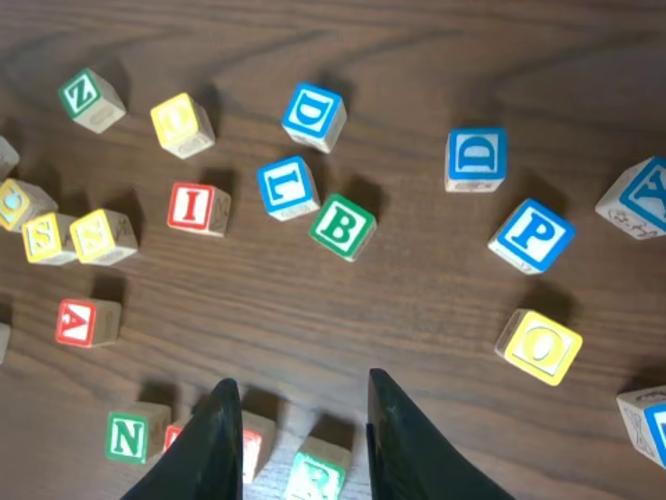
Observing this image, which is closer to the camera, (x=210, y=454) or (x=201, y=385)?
(x=210, y=454)

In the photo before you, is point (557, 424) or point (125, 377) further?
point (125, 377)

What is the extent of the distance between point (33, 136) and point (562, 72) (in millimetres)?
393

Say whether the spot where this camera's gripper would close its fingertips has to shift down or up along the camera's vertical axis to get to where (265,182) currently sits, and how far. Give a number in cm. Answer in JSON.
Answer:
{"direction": "up", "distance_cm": 7.7}

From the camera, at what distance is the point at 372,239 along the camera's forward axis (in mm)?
297

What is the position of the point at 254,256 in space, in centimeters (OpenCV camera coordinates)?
(-5.5, 0.4, 30.9)

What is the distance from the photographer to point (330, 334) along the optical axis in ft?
0.970

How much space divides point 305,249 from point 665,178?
0.200 metres

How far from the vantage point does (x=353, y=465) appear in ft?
0.938

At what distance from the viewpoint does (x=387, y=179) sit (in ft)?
0.984

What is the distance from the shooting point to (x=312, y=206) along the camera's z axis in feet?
0.949

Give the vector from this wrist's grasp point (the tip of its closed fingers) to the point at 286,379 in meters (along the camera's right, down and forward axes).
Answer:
(-0.022, 0.052, 0.202)

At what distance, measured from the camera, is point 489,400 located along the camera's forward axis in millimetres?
277

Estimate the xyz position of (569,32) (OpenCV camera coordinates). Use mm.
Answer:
(146, -135, 292)

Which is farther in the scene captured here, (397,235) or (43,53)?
(43,53)

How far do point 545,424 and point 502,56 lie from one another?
22.6 centimetres

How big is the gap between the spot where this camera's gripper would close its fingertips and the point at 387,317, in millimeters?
201

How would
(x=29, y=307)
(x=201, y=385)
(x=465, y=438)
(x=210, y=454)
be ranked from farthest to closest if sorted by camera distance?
(x=29, y=307) > (x=201, y=385) > (x=465, y=438) > (x=210, y=454)

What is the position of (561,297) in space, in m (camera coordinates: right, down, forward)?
(0.133, 0.028, 0.277)

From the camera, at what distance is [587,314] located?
10.79 inches

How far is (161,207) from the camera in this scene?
32.4 centimetres

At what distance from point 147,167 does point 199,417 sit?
29.4 cm

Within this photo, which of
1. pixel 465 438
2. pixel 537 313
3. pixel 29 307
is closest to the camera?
pixel 537 313

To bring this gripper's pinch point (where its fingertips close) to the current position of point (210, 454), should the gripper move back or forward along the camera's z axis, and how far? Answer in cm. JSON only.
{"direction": "back", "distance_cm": 3.1}

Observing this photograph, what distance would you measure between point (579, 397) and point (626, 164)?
0.455 feet

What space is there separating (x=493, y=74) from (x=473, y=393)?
20.0cm

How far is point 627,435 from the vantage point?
0.868 ft
